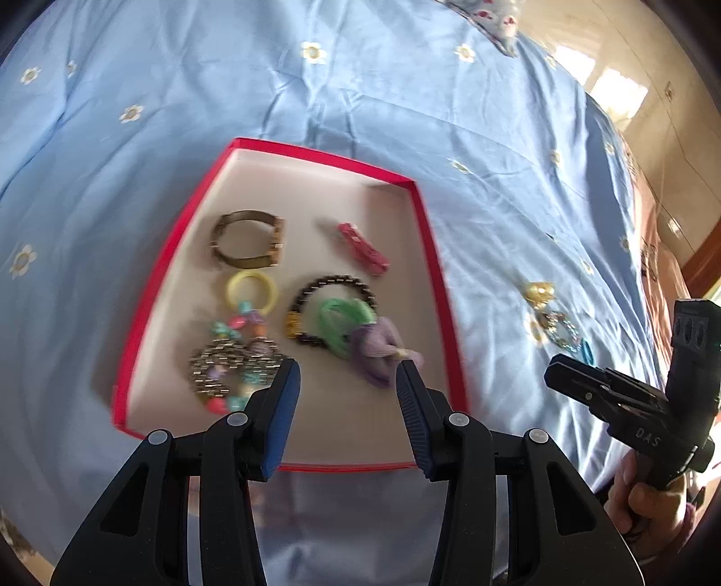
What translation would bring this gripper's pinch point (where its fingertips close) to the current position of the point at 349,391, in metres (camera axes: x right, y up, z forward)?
(0.002, -0.027, 0.043)

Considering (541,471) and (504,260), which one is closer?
(541,471)

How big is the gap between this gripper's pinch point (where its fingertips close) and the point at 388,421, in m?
0.066

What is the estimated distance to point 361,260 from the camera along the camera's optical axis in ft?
0.775

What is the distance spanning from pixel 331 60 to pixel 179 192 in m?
0.352

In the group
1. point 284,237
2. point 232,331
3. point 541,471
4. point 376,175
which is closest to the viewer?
point 541,471

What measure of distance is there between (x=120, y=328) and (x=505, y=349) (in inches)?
12.35

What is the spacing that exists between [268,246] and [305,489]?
0.178m

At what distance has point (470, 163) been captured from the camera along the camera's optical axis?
437 mm

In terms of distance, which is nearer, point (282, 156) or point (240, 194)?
point (240, 194)

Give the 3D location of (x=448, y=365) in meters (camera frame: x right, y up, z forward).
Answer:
(0.074, -0.051, 0.191)

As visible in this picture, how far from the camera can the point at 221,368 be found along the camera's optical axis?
0.498ft

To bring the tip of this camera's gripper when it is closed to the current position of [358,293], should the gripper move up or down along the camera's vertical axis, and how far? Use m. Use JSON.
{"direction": "up", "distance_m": 0.037}

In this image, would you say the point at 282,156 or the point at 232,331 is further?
the point at 282,156

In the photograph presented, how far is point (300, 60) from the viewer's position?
328 mm

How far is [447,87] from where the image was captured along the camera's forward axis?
41.0 cm

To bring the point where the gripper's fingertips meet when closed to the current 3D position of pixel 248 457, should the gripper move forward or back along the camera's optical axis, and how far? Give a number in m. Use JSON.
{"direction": "back", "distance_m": 0.066}

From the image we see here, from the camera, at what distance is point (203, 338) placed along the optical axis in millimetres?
161

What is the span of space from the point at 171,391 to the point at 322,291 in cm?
12.9

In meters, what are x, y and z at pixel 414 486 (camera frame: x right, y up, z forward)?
(0.043, -0.123, 0.145)

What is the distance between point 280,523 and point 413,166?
420mm

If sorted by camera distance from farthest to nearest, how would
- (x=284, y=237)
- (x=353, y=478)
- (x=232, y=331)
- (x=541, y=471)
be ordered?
(x=284, y=237) > (x=232, y=331) > (x=353, y=478) > (x=541, y=471)

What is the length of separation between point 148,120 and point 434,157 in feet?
1.574

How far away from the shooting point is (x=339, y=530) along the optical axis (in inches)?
4.68

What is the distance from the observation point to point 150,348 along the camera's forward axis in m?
0.143

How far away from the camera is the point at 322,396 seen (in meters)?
0.167

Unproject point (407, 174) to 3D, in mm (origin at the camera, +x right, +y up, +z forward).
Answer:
(80, 163, 340)
